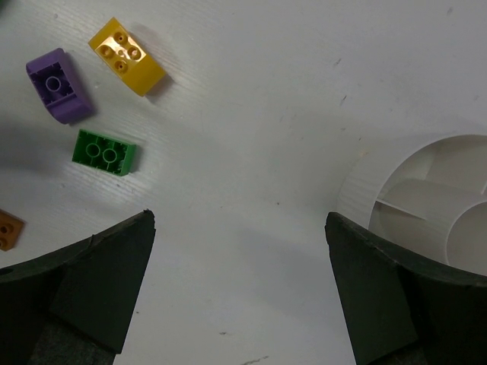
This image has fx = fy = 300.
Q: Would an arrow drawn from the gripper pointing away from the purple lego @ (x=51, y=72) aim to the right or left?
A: right
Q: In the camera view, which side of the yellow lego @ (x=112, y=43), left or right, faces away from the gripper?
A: left
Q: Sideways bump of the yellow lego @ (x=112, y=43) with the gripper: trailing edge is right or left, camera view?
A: right
